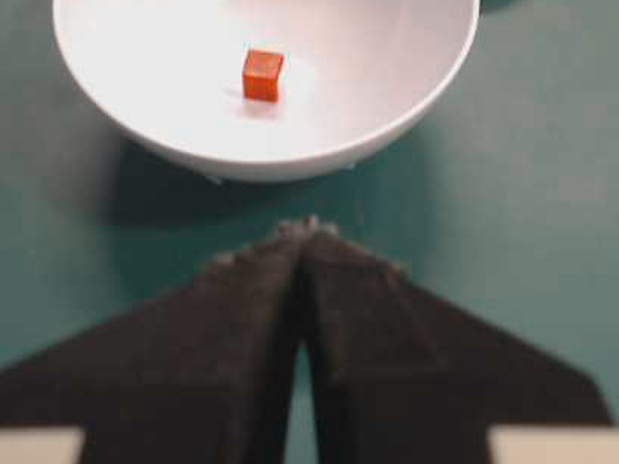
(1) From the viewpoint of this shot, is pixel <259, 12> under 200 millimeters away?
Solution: Nope.
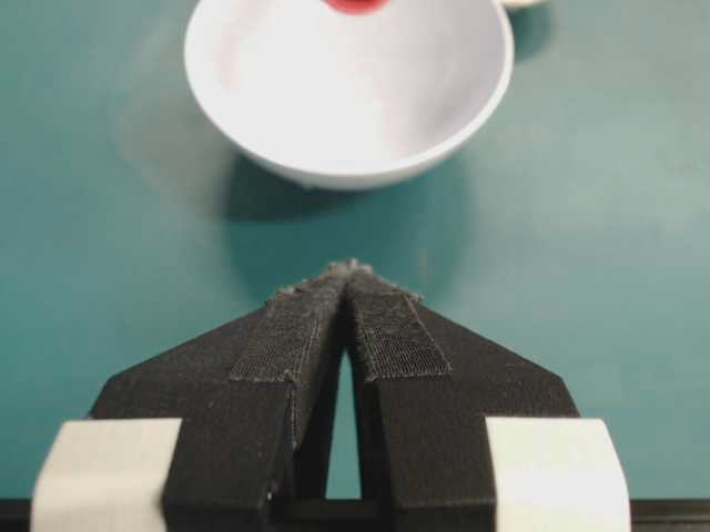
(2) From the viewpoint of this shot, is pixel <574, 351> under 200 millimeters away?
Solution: Nope.
